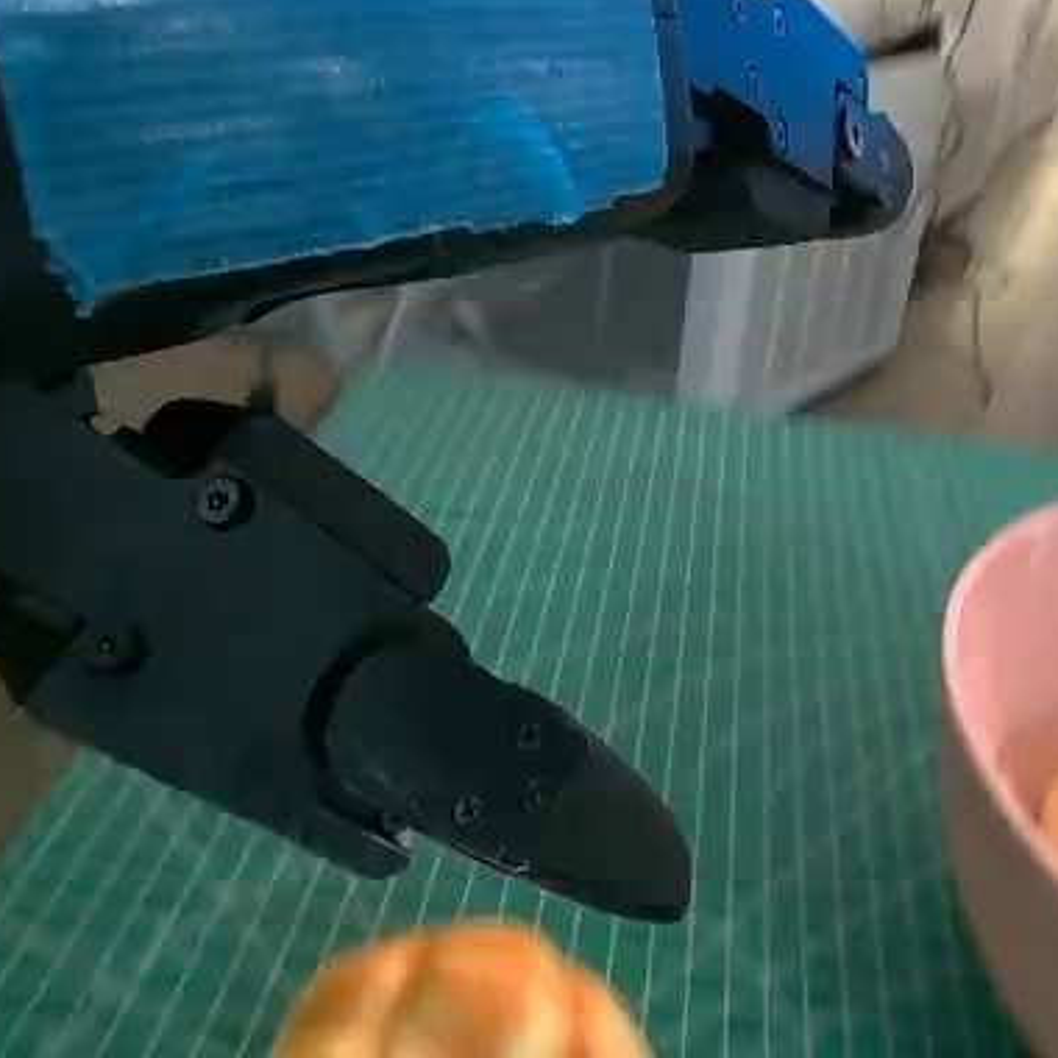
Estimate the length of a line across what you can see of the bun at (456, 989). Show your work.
Actual size ≈ 6.1 cm
Endpoints: (302, 989), (611, 989)
Apparent size = 611 - 302 = 309 px
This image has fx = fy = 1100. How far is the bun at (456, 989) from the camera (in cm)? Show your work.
Distance from the camera = focal length · actual size / apparent size = 1100 · 6.1 / 309 = 21.7 cm
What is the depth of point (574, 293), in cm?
154.3
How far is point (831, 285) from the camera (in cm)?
175.7
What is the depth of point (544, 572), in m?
0.390
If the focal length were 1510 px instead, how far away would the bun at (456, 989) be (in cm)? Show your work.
Distance from the camera = focal length · actual size / apparent size = 1510 · 6.1 / 309 = 29.8 cm
